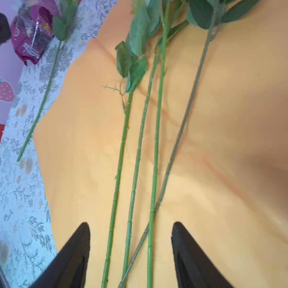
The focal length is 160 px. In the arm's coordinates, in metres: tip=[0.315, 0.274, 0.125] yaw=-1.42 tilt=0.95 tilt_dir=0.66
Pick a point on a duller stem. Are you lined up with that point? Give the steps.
Duller stem: pixel (179, 135)
Where the gripper would land if lowered straight down: (184, 216)
Gap right in the picture ≈ 0.007 m, after correcting for the viewing angle (in raw pixels, the point is left of the landing spot)
Gap up in the picture ≈ 0.085 m
Picture right, in the arm's axes = (cos(yaw), sin(yaw)) = (cos(-1.42), sin(-1.42)) = (0.150, -0.989)
Picture up, in the arm's axes = (-sin(yaw), cos(yaw)) = (0.989, 0.150)
Move = gap right · picture right + gap up · picture up = 0.007 · (0.150, -0.989) + 0.085 · (0.989, 0.150) = (0.085, 0.006) m
Target = tip + move = (0.315, 0.274) + (0.085, 0.006) = (0.400, 0.280) m
Length of the move = √(0.085² + 0.006²) = 0.085 m
Lined up (within 0.02 m)? 0.085 ≥ 0.02, so no
